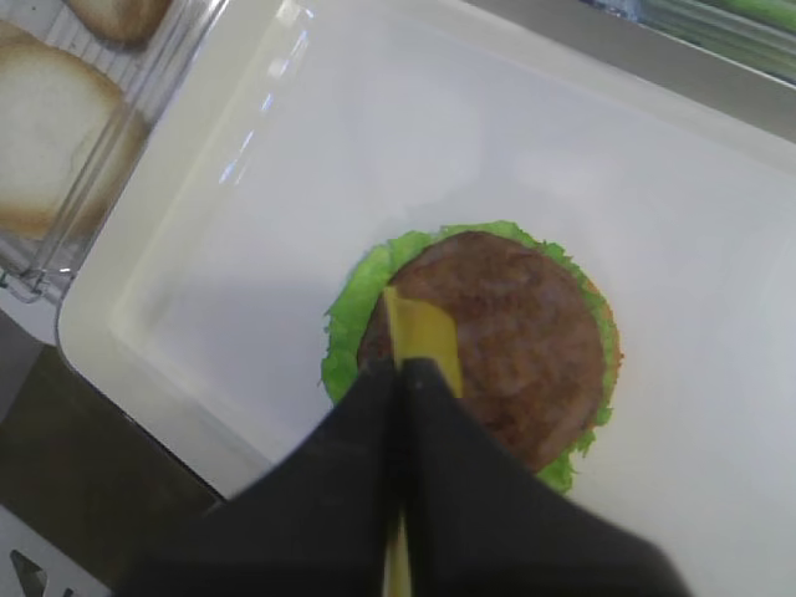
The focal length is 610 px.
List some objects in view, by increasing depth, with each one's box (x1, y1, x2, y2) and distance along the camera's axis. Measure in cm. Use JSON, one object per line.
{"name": "brown burger patty", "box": [357, 233, 606, 471], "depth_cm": 20.9}
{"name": "green lettuce leaf", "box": [322, 220, 621, 493], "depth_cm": 25.0}
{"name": "clear plastic container", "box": [0, 0, 226, 301], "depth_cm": 28.0}
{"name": "bread bun", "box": [0, 44, 147, 239], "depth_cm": 29.1}
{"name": "white plastic tray", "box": [60, 0, 796, 597], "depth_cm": 29.6}
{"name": "bread bun", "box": [0, 20, 40, 46], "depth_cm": 30.9}

